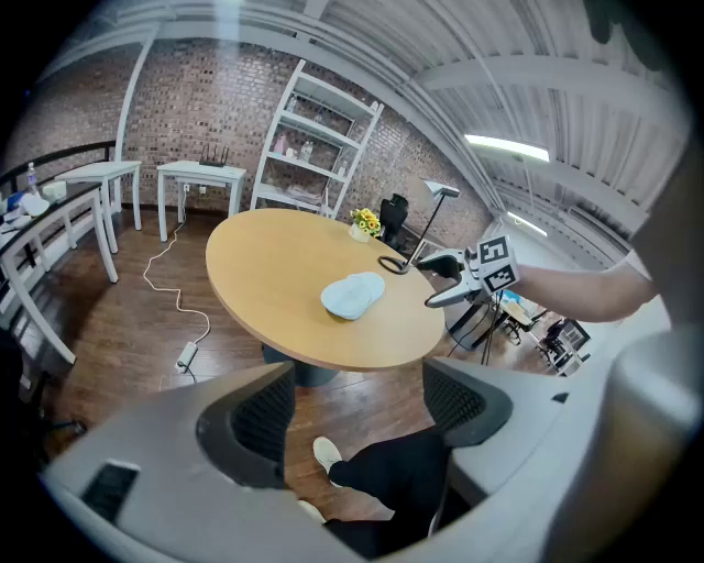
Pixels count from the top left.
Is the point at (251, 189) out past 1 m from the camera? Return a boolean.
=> True
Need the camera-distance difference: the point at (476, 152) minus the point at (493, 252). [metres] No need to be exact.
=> The point at (476, 152) sits 2.6 m further back.
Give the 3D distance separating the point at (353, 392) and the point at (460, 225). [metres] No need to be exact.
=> I'd say 5.8 m.
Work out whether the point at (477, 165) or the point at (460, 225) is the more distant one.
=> Looks like the point at (460, 225).
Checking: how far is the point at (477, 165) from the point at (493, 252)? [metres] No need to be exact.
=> Roughly 4.8 m in a straight line.
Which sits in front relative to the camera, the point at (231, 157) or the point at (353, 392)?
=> the point at (353, 392)
